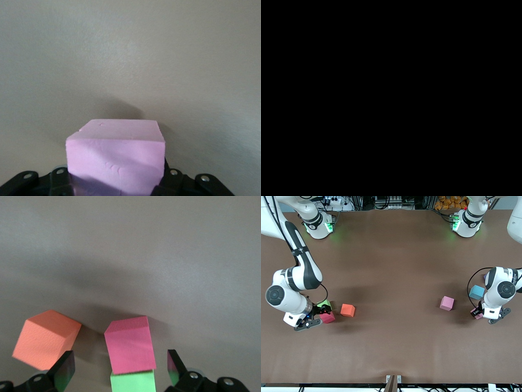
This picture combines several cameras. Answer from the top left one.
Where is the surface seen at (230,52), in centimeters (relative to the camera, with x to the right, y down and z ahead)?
(10.4, -4.8, 16.7)

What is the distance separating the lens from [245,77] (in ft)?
0.551

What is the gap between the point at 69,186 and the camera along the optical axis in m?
0.091

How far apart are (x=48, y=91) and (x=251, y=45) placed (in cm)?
22.7

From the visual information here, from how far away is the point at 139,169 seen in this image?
105mm

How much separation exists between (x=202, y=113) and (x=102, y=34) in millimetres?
139

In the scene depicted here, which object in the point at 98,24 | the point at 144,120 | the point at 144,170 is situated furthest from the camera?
the point at 98,24

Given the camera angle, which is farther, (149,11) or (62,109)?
(62,109)

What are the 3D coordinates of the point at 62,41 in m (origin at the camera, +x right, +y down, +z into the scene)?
(-0.077, -0.064, 0.187)

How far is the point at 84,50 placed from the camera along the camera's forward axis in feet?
0.607

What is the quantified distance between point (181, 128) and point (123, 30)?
124 mm

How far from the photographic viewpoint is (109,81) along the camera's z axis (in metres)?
0.185

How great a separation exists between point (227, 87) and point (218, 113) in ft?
0.096

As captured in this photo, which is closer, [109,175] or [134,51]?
[109,175]

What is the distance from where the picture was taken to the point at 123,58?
0.181 m

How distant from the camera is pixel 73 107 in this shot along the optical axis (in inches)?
7.56

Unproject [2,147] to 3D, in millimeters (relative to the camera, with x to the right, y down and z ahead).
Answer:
(-161, 62, 206)

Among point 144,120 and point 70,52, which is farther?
point 70,52

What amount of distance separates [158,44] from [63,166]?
18.1cm

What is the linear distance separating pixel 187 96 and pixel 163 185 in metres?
0.106

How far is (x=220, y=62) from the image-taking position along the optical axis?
169 mm

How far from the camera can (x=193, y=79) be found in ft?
0.571

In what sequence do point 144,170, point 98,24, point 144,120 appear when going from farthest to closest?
point 98,24 → point 144,120 → point 144,170
